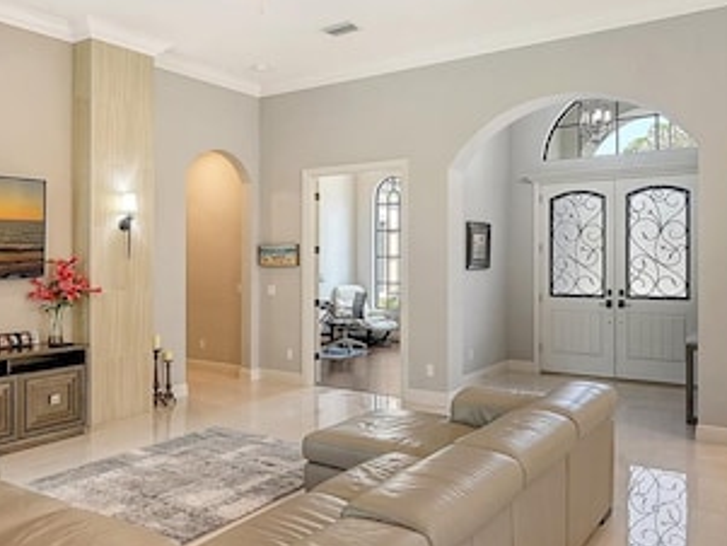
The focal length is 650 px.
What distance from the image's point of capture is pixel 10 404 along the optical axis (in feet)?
16.0

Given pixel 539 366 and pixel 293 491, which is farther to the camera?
pixel 539 366

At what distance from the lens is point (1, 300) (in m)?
5.22

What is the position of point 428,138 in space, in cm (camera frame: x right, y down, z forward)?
(65, -133, 636)

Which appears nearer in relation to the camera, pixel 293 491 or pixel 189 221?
pixel 293 491

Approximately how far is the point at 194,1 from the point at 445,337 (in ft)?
12.2

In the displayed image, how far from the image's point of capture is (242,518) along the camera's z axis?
3.63m

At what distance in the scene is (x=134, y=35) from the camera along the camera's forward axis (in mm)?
5735

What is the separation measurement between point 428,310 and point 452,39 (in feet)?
8.51

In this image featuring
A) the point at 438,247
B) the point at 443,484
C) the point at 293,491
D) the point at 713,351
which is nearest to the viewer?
the point at 443,484

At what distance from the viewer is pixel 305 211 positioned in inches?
287

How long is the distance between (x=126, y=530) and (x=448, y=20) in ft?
15.2

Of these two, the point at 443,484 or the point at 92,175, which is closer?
the point at 443,484

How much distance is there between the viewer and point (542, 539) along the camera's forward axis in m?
2.59

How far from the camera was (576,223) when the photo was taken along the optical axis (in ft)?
25.9

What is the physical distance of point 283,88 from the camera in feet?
24.0

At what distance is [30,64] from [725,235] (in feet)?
18.8

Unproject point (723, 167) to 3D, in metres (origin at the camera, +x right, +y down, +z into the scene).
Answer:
(2.78, -0.82, 4.92)

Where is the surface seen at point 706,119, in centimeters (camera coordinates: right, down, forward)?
(267, -120, 496)

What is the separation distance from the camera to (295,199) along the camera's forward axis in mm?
7331

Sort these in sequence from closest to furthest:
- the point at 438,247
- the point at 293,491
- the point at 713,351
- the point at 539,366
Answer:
1. the point at 293,491
2. the point at 713,351
3. the point at 438,247
4. the point at 539,366

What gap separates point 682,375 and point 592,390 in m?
4.34

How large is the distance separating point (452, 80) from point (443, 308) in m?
2.20
